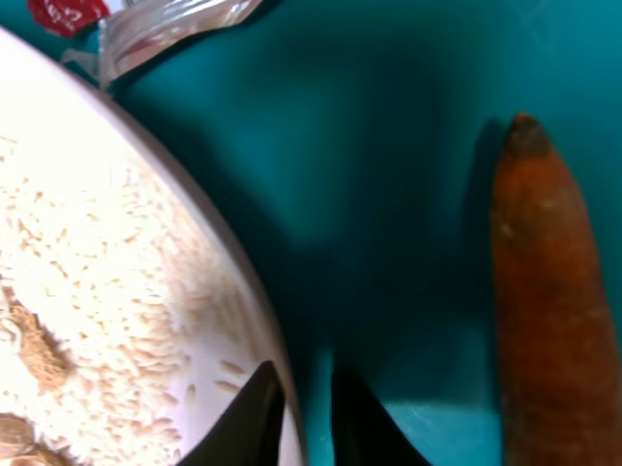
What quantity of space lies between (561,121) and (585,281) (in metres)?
0.027

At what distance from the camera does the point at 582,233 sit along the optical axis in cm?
6.7

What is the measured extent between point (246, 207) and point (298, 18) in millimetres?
37

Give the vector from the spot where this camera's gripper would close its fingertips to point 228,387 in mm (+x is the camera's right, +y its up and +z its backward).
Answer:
(-18, -2, -4)

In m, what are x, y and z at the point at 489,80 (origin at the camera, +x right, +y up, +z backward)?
(0.030, 0.026, -0.071)

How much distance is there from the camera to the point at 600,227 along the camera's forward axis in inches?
2.81

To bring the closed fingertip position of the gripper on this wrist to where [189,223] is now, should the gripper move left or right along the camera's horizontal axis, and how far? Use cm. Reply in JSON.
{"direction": "left", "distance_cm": 2.4}

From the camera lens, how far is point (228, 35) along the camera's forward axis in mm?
77

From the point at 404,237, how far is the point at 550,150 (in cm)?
2.9

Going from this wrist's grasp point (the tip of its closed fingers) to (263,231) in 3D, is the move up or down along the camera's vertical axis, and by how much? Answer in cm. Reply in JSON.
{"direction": "up", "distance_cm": 3.4}

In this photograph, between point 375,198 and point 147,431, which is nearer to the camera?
point 375,198

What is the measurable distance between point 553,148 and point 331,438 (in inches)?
3.12

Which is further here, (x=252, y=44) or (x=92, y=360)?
(x=92, y=360)

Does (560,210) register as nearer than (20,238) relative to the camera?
Yes

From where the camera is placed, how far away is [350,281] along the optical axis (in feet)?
0.289

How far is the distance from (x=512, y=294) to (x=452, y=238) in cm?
1.5

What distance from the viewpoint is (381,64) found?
7.4 centimetres

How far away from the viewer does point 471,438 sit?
93mm

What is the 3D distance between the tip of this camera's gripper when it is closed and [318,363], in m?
0.005

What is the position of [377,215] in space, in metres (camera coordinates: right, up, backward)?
(0.013, 0.003, -0.082)

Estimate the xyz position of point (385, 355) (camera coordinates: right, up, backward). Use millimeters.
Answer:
(16, -27, -91)

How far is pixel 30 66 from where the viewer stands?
83mm

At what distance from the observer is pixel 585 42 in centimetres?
6.6

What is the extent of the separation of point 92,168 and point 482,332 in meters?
0.087

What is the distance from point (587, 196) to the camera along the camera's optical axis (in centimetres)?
7.0
